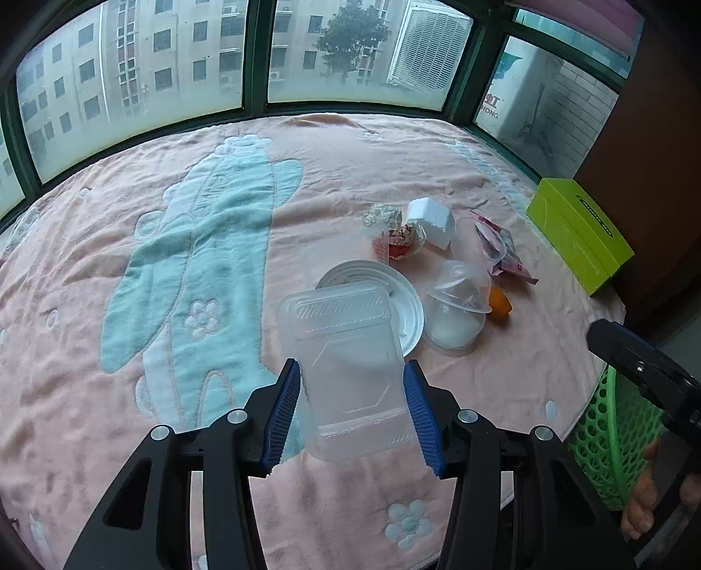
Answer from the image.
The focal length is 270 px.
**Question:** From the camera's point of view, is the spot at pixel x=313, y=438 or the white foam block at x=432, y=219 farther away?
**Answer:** the white foam block at x=432, y=219

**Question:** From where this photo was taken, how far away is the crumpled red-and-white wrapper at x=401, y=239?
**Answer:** approx. 252 mm

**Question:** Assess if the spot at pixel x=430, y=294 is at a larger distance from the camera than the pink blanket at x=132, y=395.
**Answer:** yes

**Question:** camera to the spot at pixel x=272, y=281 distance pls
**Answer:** approx. 244 mm

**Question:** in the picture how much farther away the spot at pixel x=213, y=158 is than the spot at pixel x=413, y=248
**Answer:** approx. 85 mm

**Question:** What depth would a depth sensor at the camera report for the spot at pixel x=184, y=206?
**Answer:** approx. 286 mm

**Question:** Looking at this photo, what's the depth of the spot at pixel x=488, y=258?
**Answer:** approx. 316 mm

